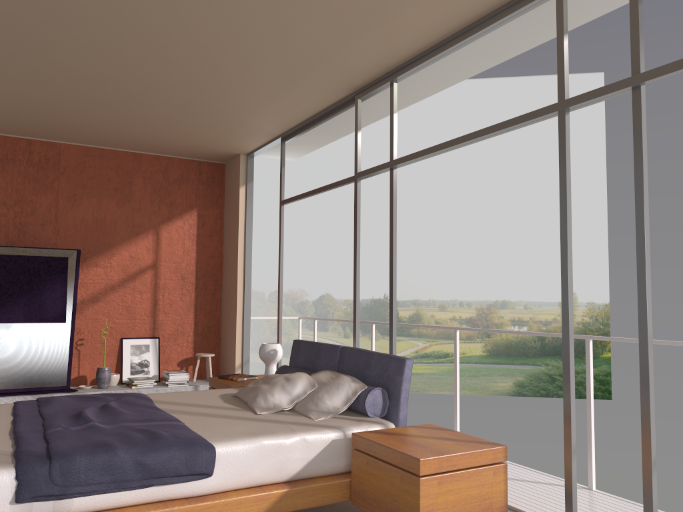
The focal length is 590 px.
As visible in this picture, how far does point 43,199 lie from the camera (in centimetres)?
690

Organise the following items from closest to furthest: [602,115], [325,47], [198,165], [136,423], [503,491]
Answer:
[503,491]
[136,423]
[325,47]
[198,165]
[602,115]

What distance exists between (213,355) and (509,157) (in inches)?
744

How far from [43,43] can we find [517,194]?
2121 centimetres

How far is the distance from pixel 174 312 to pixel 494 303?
1773cm

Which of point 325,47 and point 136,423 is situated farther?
point 325,47

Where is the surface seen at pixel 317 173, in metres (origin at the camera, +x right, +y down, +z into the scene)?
(-1.02, -3.49, 24.89)

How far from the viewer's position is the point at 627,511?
3494 millimetres

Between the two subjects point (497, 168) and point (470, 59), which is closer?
point (470, 59)

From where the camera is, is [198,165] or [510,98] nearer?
[198,165]

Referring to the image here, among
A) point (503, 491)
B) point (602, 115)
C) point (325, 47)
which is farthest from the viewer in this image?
point (602, 115)

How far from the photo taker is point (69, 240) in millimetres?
7016

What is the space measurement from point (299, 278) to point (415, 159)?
20.4 meters

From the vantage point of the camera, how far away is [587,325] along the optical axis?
2262cm

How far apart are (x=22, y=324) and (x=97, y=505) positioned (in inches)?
169

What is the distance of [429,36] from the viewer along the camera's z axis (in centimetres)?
415

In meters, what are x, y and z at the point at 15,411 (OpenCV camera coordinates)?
(-2.05, 0.98, 3.72)

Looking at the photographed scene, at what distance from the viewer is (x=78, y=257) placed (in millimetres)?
6706

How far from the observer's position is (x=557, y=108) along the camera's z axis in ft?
10.9

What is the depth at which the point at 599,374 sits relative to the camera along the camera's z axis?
2241 centimetres

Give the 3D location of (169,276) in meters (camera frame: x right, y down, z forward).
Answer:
(-2.21, 0.26, 7.57)

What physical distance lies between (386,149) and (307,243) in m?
5.09

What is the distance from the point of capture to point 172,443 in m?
2.95
